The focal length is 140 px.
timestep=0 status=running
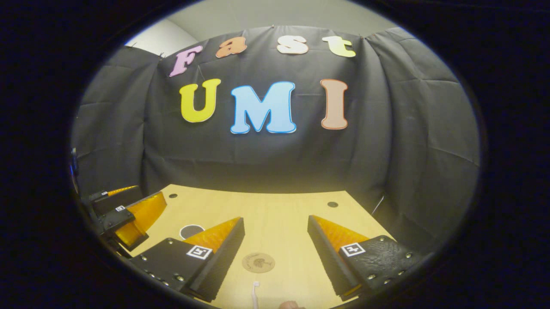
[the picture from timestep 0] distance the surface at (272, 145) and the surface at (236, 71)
Around 22.3 inches
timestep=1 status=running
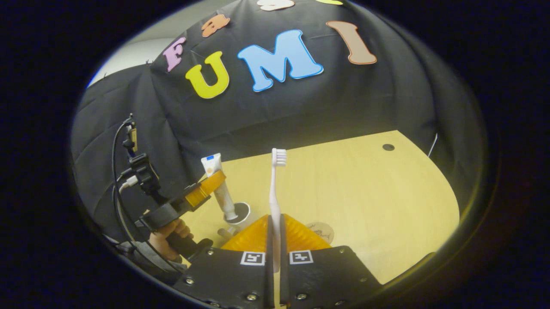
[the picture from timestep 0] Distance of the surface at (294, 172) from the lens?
Around 30.2 inches
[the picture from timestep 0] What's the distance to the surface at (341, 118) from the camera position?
Around 26.6 inches
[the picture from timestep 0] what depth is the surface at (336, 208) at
Around 18.3 inches
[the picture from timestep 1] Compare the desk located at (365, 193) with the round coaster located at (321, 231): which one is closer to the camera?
The round coaster
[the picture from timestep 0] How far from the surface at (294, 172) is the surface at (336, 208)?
Around 13.8 inches
